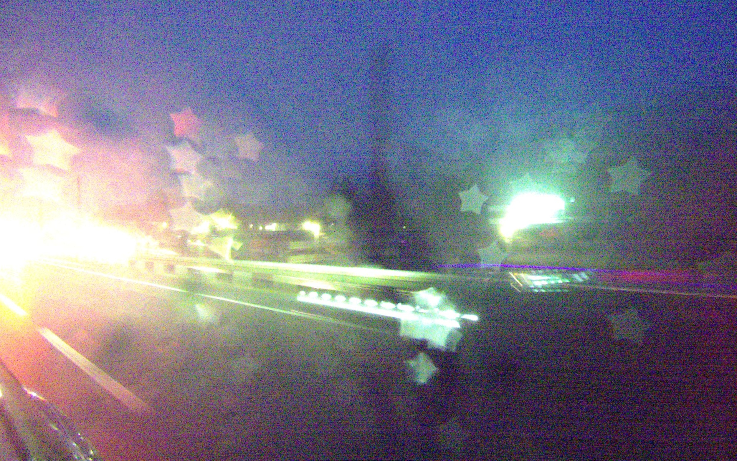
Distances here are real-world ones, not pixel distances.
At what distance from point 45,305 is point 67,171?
709cm

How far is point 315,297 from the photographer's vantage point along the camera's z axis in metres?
25.5

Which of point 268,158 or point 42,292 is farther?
point 42,292

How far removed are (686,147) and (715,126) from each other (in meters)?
1.29

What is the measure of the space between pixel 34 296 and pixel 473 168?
23.4 metres

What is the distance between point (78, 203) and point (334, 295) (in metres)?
40.7

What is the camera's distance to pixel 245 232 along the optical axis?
44.6 meters

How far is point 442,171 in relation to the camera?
135 ft

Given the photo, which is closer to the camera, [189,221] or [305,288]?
[305,288]

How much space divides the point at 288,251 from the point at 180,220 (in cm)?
1595

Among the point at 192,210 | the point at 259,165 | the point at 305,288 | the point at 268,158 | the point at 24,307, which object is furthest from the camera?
the point at 192,210

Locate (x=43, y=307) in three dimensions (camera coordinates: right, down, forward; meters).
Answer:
(-6.86, 1.64, 8.23)

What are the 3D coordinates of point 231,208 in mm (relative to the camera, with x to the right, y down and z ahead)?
(-15820, -2482, 46125)

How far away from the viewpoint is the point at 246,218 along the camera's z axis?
154 ft

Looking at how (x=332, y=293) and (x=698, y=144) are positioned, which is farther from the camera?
(x=332, y=293)

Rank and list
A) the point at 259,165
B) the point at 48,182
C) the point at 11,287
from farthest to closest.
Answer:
the point at 11,287, the point at 48,182, the point at 259,165

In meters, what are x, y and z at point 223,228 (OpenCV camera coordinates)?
(-16.50, -0.06, 45.54)

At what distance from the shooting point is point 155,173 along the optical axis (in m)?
3.32

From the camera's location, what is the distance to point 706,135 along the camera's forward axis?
59.4ft

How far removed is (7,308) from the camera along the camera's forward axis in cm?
812

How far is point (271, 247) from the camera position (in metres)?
62.8

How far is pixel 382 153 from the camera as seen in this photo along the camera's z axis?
14.3 metres

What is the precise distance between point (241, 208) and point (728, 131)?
4242 centimetres
